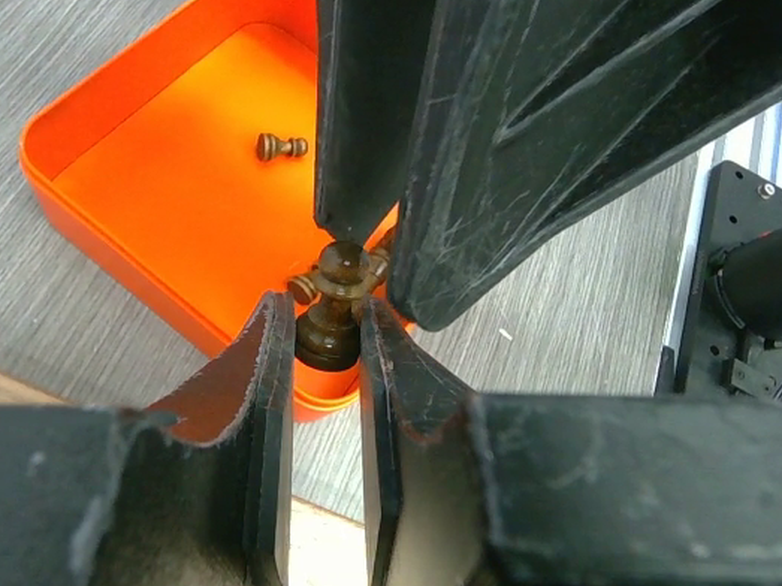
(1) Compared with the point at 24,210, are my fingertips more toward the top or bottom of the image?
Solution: bottom
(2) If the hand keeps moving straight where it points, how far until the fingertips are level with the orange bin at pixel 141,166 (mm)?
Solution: 147
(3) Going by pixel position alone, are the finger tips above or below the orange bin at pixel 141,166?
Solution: below
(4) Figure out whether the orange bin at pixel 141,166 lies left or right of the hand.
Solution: left
